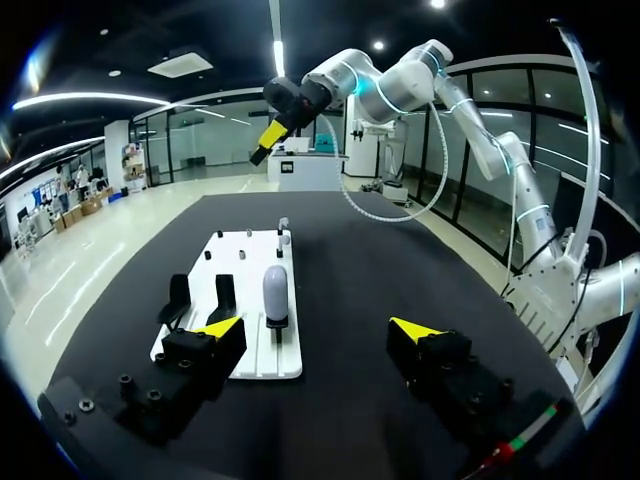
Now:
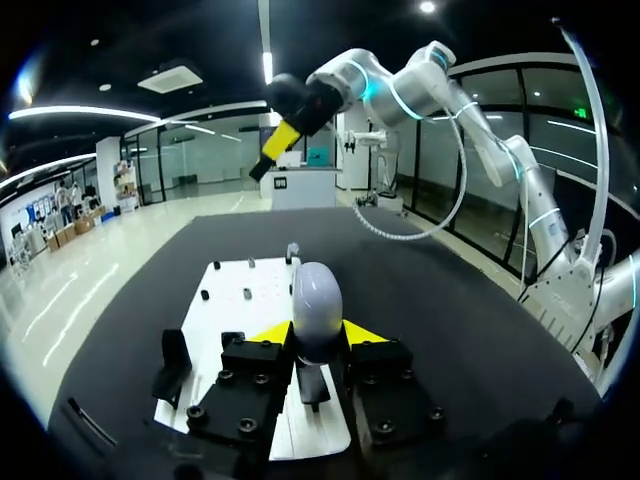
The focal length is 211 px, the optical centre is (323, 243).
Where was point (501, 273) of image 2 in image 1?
[499, 269]
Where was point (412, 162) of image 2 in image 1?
[419, 153]
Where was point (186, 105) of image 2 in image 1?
[196, 89]
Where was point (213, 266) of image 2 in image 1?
[217, 234]
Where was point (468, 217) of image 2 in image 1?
[472, 211]
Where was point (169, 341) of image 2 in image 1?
[177, 282]
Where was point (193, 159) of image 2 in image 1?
[202, 142]
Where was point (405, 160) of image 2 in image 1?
[412, 151]
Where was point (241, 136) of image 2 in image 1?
[251, 120]
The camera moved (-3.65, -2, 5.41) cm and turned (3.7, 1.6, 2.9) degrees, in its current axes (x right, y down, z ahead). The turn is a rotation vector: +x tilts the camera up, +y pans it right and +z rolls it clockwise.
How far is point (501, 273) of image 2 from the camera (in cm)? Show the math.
Match in image 1: (499, 269)
Lens distortion: too large to triangulate
Depth ≈ 153.7 cm
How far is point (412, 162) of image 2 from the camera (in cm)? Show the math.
Match in image 1: (419, 153)
Lens distortion: too large to triangulate
Depth ≈ 326.0 cm
